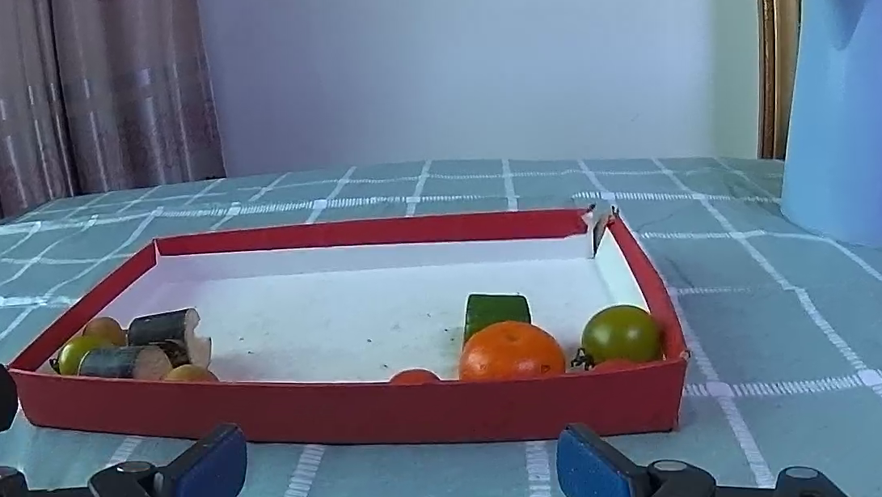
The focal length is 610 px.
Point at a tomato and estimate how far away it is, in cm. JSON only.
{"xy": [505, 350], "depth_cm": 24.2}
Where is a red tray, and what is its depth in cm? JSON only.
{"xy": [389, 273], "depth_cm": 39.4}
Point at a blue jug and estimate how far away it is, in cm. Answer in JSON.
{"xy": [860, 134], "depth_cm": 36.7}
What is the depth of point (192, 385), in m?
0.233
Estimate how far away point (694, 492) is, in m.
0.080
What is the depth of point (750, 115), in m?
0.956
